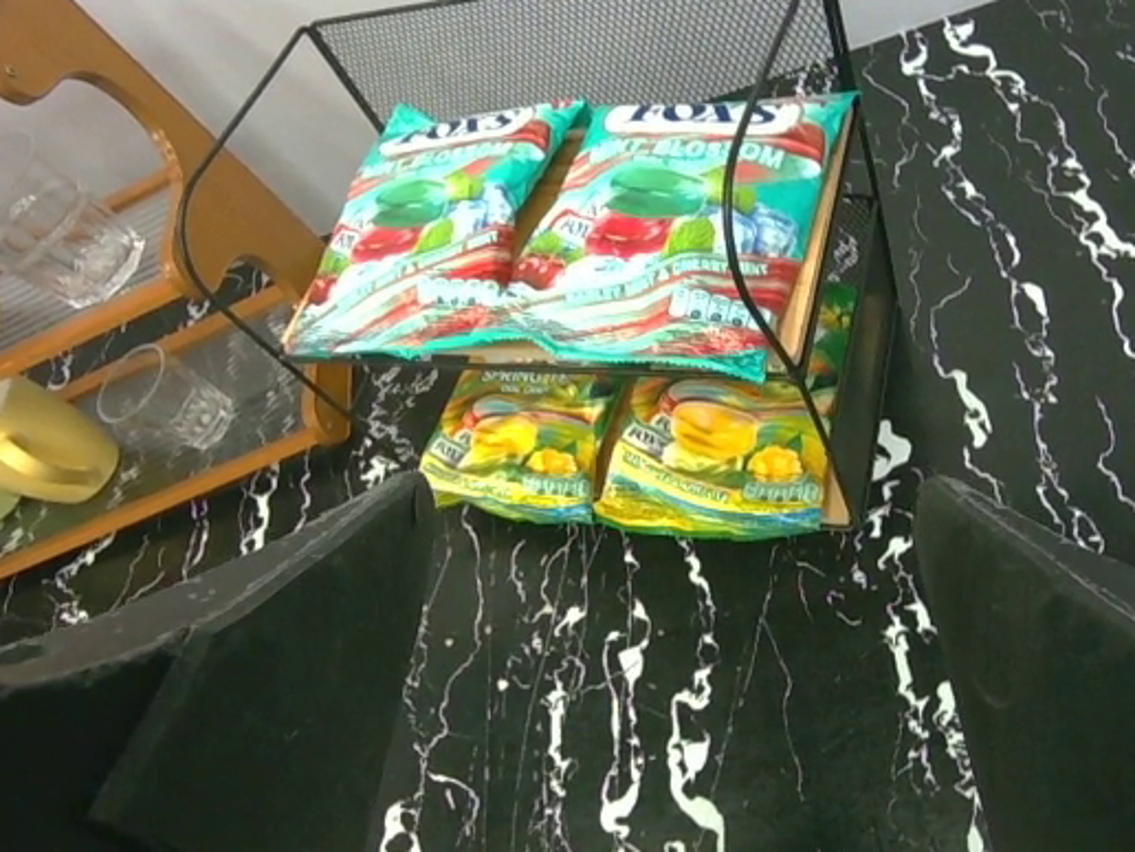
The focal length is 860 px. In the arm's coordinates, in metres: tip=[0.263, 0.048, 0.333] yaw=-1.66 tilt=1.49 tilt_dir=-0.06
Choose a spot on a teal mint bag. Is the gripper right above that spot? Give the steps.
Teal mint bag: pixel (619, 278)
Spot straight below the gripper: (907, 800)
Offset right in the image ≈ -0.064 m
Offset up in the image ≈ 0.171 m
Image right, in the arm's axes = (cos(yaw), sin(yaw)) = (cos(-1.66), sin(-1.66)) = (-0.089, -0.996)
Image up, in the arm's axes = (-sin(yaw), cos(yaw)) = (0.996, -0.089)
Move = offset right × image right + offset up × image up = -0.064 × (-0.089, -0.996) + 0.171 × (0.996, -0.089) = (0.176, 0.049) m
New position = tip + move = (0.263, 0.048) + (0.176, 0.049) = (0.439, 0.097) m
Distance to move = √(0.176² + 0.049²) = 0.183 m
Lined up (within 0.02 m)? 0.183 ≥ 0.02, so no
